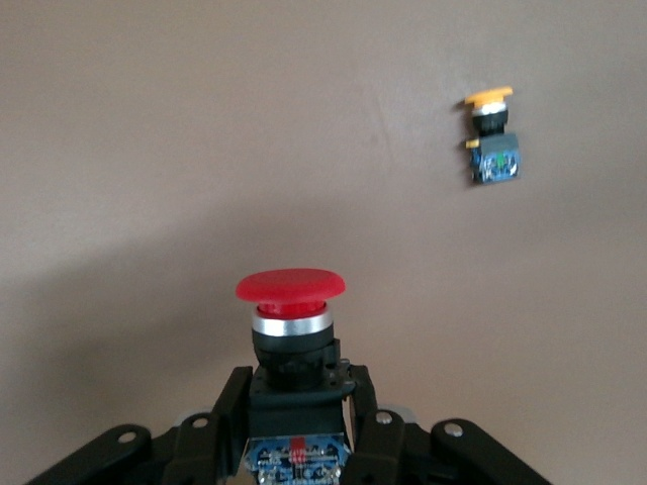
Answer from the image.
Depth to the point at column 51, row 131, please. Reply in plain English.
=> Around 14.2 inches.
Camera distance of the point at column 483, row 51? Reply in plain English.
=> Looks like 13.6 inches.
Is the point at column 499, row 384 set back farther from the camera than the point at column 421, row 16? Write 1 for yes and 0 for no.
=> 1
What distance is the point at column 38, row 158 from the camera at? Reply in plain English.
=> Around 14.4 inches.
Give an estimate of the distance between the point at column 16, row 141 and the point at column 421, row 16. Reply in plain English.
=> About 15.3 inches.
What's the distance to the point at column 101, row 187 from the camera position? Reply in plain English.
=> I'd say 14.6 inches.
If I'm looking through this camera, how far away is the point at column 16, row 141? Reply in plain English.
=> That's 14.3 inches.
